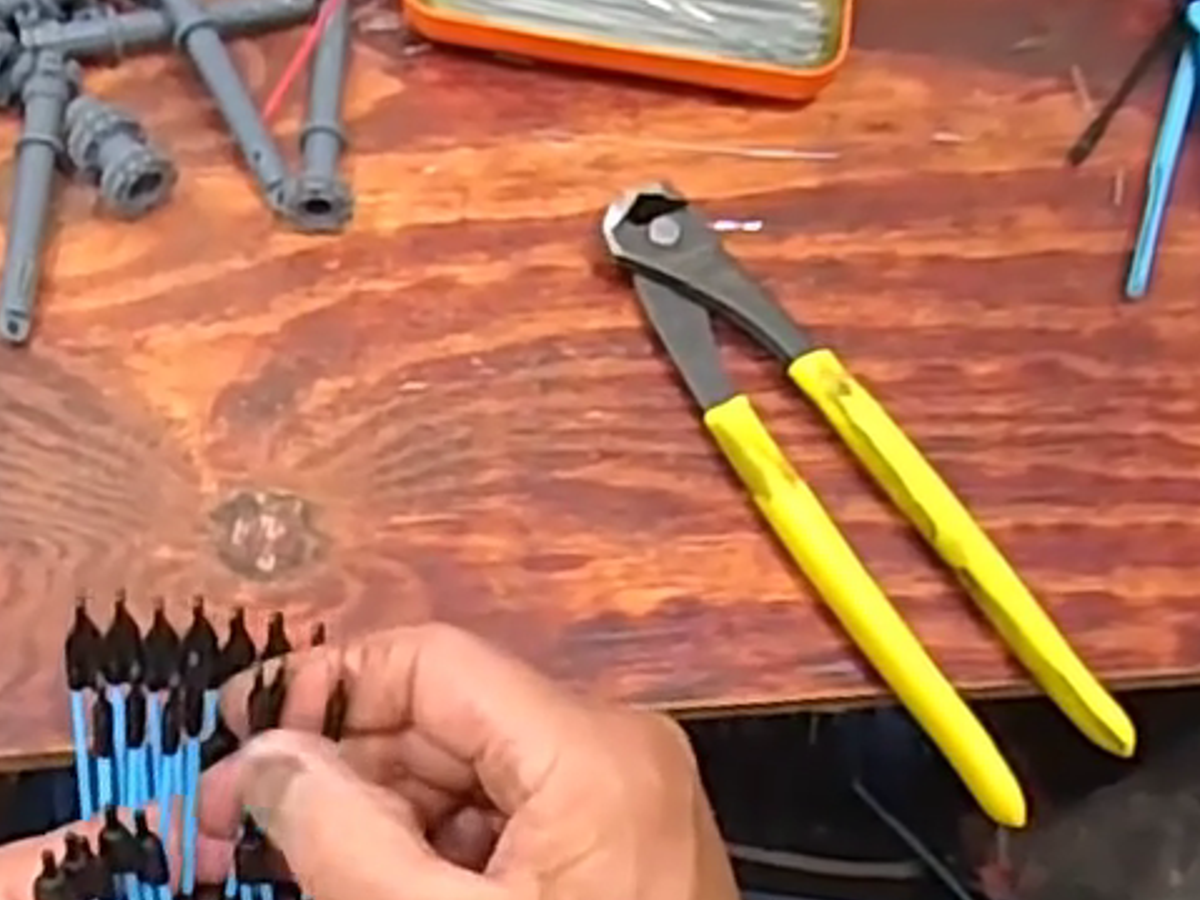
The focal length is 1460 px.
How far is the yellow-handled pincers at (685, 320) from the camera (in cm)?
41.0
